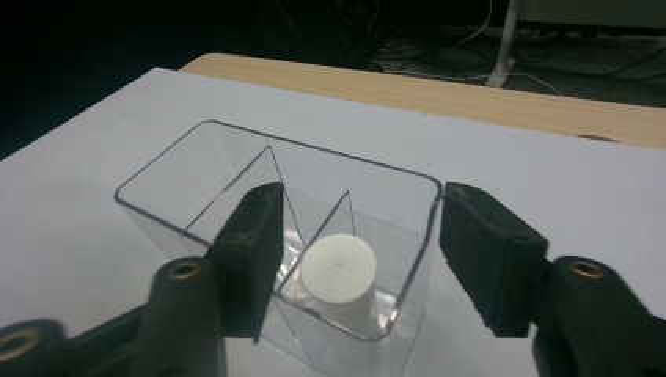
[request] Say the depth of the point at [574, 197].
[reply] 230 millimetres
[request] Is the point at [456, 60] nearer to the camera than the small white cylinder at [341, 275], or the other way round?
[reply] the small white cylinder at [341, 275]
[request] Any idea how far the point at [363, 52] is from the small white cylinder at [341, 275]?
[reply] 1642 millimetres
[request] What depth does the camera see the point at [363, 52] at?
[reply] 1618 millimetres
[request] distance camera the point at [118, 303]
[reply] 224 millimetres
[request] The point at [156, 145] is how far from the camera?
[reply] 350 millimetres
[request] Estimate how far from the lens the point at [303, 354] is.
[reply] 175 millimetres
